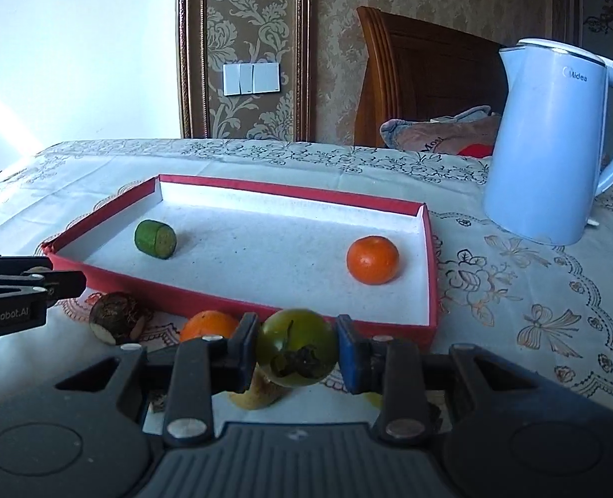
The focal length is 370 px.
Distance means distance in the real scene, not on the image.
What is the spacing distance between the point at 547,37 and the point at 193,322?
2.88 m

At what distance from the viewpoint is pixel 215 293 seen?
0.951 feet

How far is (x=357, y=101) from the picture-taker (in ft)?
4.18

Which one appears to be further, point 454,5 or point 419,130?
point 454,5

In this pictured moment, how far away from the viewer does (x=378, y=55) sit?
1.11 meters

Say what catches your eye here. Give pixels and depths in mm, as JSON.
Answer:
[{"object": "green tomato-like fruit", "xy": [298, 347], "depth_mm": 122}]

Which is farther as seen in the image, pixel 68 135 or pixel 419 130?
pixel 419 130

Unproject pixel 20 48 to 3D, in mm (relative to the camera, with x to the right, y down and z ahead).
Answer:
(-732, -505, 637)

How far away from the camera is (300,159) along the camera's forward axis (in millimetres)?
592

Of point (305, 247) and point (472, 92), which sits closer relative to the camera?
point (305, 247)

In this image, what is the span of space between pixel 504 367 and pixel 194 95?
39.10 inches

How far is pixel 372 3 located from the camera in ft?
3.68

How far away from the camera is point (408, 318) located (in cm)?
26.7

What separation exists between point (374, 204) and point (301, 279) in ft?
0.41

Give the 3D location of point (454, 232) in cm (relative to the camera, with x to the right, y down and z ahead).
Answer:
(16.3, -1.7, 38.8)

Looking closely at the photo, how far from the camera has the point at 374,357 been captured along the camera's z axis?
9.7cm

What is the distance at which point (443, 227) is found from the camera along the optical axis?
15.63 inches

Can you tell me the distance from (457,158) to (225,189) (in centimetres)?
45.1
